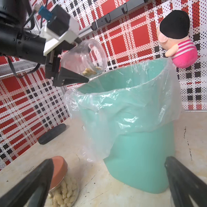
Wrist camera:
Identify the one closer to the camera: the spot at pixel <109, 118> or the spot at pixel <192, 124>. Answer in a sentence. Looking at the spot at pixel <109, 118> and the spot at pixel <192, 124>, the camera sits closer to the spot at pixel <109, 118>.
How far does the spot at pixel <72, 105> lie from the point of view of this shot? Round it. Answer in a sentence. The z-distance from the camera to the spot at pixel <72, 105> is 24cm.
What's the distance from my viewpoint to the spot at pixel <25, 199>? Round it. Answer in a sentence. As far as I can tell, the spot at pixel <25, 199> is 7cm from the camera.
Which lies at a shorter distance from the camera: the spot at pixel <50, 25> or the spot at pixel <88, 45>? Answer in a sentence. Measured from the camera, the closer of the spot at pixel <50, 25> and the spot at pixel <88, 45> is the spot at pixel <50, 25>.
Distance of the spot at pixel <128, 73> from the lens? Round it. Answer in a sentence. The picture puts the spot at pixel <128, 73> at a depth of 38cm.
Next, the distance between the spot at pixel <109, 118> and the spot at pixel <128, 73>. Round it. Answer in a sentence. The spot at pixel <128, 73> lies at a distance from the spot at pixel <109, 118> of about 22cm.
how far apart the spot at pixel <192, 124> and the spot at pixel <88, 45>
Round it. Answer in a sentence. The distance from the spot at pixel <192, 124> to the spot at pixel <88, 45> is 45cm.
